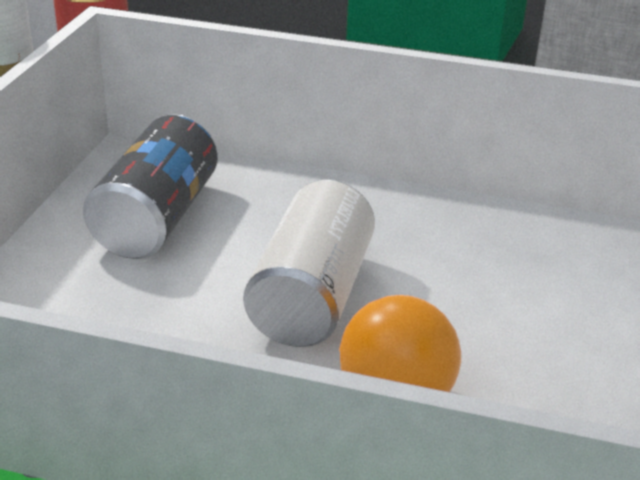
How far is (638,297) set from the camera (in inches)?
28.44

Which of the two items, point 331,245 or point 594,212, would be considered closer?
point 331,245

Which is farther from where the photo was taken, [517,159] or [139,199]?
[517,159]

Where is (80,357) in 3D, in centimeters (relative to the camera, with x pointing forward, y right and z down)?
(50.1, -12.3, 6.0)

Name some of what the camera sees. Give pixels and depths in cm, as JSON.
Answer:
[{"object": "can", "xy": [151, 187], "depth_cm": 71.4}]

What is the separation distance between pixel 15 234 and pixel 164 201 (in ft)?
0.441

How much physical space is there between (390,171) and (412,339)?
0.990ft

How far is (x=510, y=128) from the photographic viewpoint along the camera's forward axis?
79.6cm

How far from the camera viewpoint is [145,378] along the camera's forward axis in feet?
1.630

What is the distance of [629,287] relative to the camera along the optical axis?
732mm

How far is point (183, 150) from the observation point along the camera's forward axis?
76.3 centimetres

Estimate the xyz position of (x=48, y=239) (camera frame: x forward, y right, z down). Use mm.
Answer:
(760, -212, 0)

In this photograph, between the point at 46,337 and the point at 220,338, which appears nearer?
the point at 46,337

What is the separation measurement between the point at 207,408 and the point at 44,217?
347 mm

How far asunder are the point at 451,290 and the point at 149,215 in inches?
9.00

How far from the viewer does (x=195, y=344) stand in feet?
1.595

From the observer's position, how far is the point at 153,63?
2.787 ft

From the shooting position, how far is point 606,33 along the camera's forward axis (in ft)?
9.289
